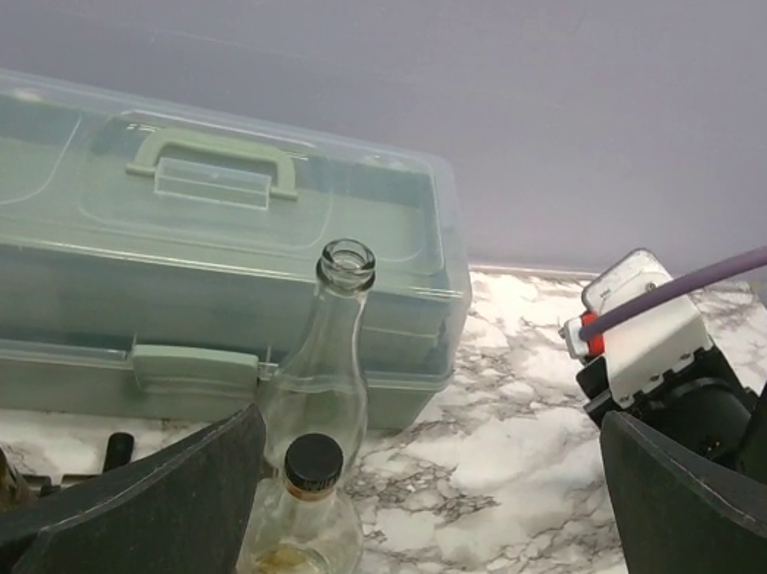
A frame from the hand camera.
Which horizontal direction in the frame leads the small bottle at (301, 548) to the grey-green toolbox at (158, 231)?
A. right B. left
B

Considering only the image's vertical axis, to reach the grey-green toolbox at (158, 231), which way does the small bottle at (301, 548) need to move?
A. down B. up
B

